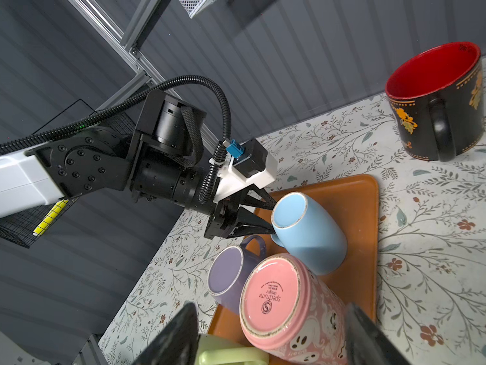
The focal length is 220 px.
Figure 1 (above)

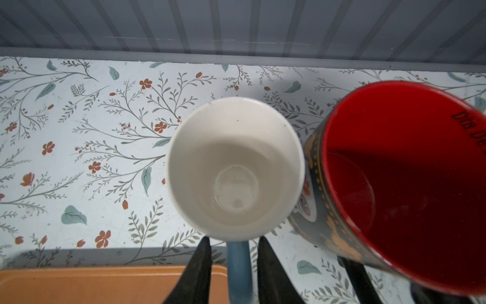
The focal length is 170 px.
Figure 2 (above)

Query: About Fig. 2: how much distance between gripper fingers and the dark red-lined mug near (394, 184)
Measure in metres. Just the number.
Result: 0.161
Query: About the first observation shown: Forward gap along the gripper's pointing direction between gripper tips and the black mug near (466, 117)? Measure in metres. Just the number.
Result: 0.223
